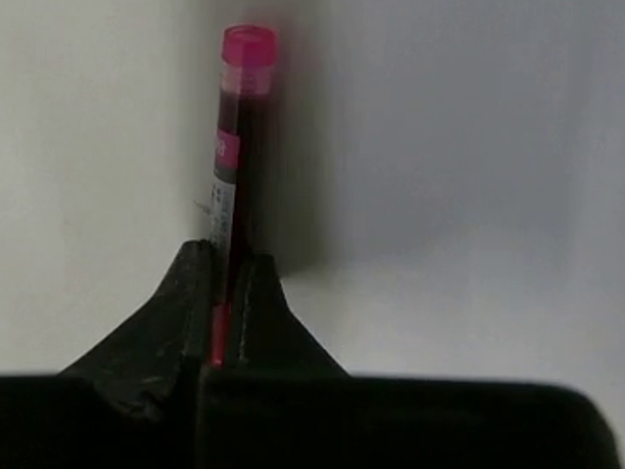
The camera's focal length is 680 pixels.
How far away does the pink cap at pixel (249, 47) sit from the point where this was shot in millimeters? Roughly is fine.
120mm

How far away does point (290, 280) sit from the point where this was shot in millimeters? Roughly is fine.
152mm

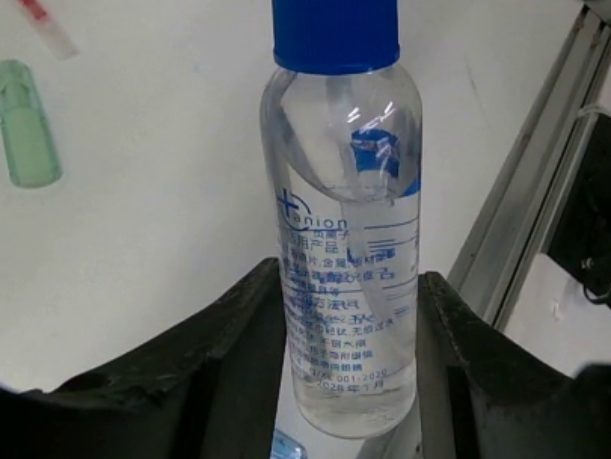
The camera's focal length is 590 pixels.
How far away does the metal rail at pixel (525, 200) sit from the point where this was shot in millimeters? Roughly is fine.
541mm

How far away does the bottle at pixel (341, 222) sit from the point where this was shot in millimeters? Roughly is fine.
112mm

